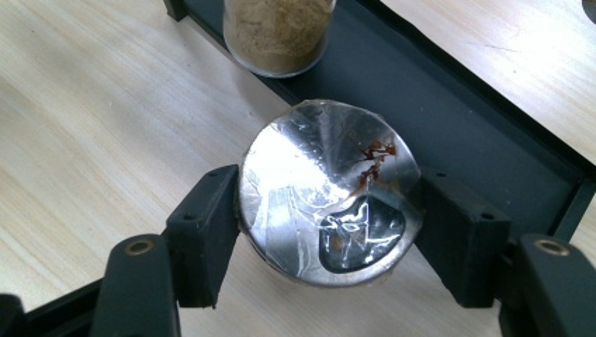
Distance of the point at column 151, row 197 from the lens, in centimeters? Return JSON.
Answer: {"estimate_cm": 15.8}
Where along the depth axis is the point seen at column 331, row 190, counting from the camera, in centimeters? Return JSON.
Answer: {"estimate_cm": 8.6}
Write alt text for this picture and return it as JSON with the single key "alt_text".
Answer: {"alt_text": "Black gripper fingers on either side of a round silver lid, above a pale wooden surface with a dark rack."}
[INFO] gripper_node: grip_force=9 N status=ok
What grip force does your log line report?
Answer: The log line reports a grip force of 9 N.
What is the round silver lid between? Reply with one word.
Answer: Fingers
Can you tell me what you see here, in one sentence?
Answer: My black gripper fingers are on either side of a container with a shiny silver lid, near a dark rack with a clear jar of brown powder on a light wood-grain surface.
